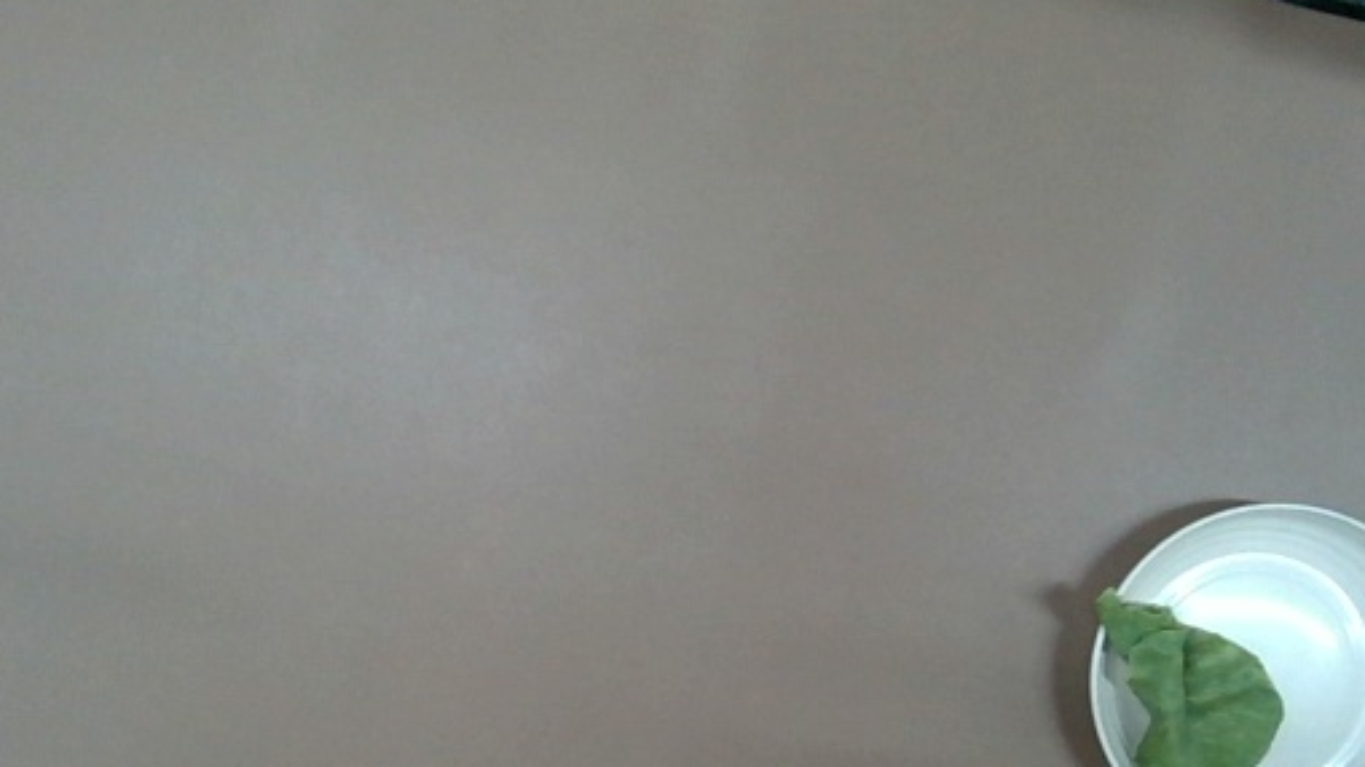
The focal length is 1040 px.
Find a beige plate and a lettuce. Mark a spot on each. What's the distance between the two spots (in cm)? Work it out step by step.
Beige plate: pixel (1358, 663), depth ≈ 58.7 cm
Lettuce: pixel (1194, 709), depth ≈ 57.9 cm
Offset in the image plane ≈ 10.1 cm
Depth offset = 58.7 - 57.9 = 0.8 cm
Straight-line distance = sqrt(offset in the image plane^2 + depth offset^2) = sqrt(10.1^2 + 0.8^2) = 10.1 cm
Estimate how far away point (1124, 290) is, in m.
0.592
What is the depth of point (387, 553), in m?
0.621
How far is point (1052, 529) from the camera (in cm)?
60.0
